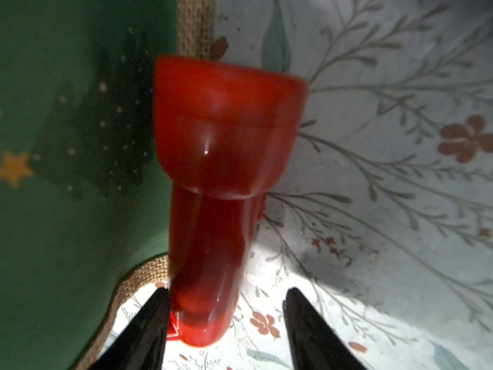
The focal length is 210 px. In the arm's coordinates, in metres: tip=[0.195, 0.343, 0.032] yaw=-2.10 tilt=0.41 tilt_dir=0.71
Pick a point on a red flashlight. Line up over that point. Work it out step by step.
Red flashlight: pixel (225, 144)
Spot straight below the gripper: (231, 299)
Error right in the image ≈ 0.006 m, after correcting for the viewing angle (in raw pixels, the point is left of the landing spot)
Error up in the image ≈ 0.071 m
Image right, in the arm's axes = (cos(yaw), sin(yaw)) = (cos(-2.10), sin(-2.10)) = (-0.505, -0.863)
Image up, in the arm's axes = (-sin(yaw), cos(yaw)) = (0.863, -0.505)
Move = error right × image right + error up × image up = 0.006 × (-0.505, -0.863) + 0.071 × (0.863, -0.505) = (0.058, -0.041) m
New position = tip + move = (0.195, 0.343) + (0.058, -0.041) = (0.253, 0.302) m
Length of the move = √(0.058² + (-0.041)²) = 0.071 m
Lined up before moving (within 0.02 m)? 0.071 ≥ 0.02, so no
